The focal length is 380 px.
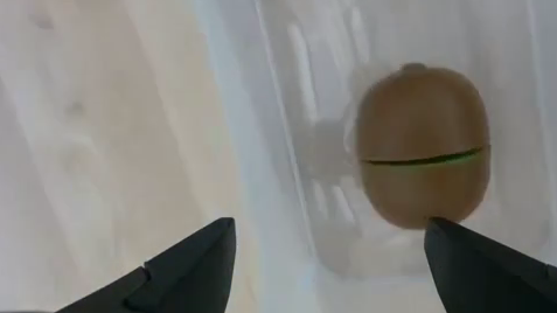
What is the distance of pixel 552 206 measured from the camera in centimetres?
16.6

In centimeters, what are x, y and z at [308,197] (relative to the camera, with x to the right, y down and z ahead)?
(1.6, 2.2, 19.6)

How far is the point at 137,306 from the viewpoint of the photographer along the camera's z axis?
0.060m

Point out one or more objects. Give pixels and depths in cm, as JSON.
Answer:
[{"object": "kiwi", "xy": [423, 162], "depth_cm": 13.6}]

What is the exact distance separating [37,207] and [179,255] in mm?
207

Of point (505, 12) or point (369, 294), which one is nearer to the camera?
point (505, 12)

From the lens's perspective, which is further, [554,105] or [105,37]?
[105,37]

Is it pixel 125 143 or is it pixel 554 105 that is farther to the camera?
pixel 125 143

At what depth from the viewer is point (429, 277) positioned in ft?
0.609

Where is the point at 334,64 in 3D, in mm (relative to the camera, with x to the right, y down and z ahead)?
(27, -44, 184)

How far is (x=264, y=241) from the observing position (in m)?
0.206

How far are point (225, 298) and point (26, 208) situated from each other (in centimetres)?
20.8

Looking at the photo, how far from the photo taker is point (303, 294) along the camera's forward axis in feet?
0.672

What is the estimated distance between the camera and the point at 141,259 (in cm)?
22.8

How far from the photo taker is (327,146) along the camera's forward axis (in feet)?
0.624

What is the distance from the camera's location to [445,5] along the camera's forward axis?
167 mm

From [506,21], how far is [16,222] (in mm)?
299

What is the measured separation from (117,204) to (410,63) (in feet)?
0.591
